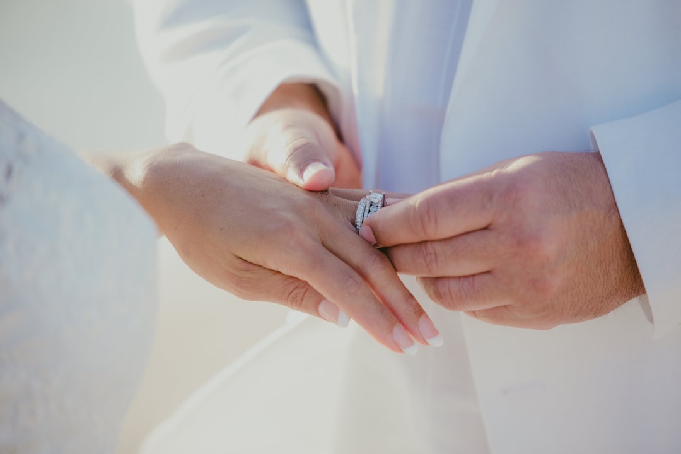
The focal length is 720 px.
Q1. What's the depth to the diamond ring?
[a] 70.8 cm [b] 17.5 cm [c] 35.2 cm
A1. [c]

Q2. What's the depth to the surface at (623,61)?
[a] 33.1 cm [b] 64.6 cm [c] 17.0 cm
A2. [a]

Q3. how far away is the surface at (623,61) from the diamond ring at (368,207)
[a] 13.6 cm [b] 22.1 cm [c] 35.8 cm
A3. [a]

Q4. How far does the surface at (661,67) lie from the point of view of this shot?
[a] 32.9 cm [b] 22.9 cm
A4. [a]

Q5. Depth reading at the surface at (229,224)?
[a] 15.9 cm [b] 34.7 cm [c] 23.5 cm
A5. [b]

